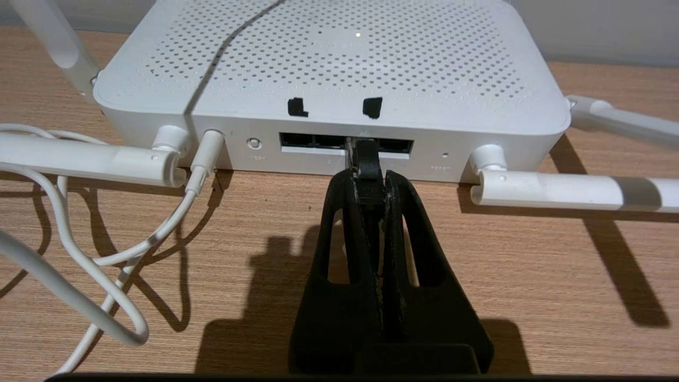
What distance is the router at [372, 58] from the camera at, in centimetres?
roughly 17.1 cm

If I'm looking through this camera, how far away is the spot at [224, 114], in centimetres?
roughly 15.1 cm

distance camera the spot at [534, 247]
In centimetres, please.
roughly 16.4 cm

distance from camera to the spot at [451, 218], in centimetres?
roughly 17.3 cm

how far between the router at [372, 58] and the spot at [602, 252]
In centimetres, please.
roughly 14.6 cm

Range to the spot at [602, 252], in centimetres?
roughly 16.3 cm

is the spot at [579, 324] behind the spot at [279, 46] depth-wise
no

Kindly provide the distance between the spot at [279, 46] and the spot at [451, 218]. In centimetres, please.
roughly 12.3 cm

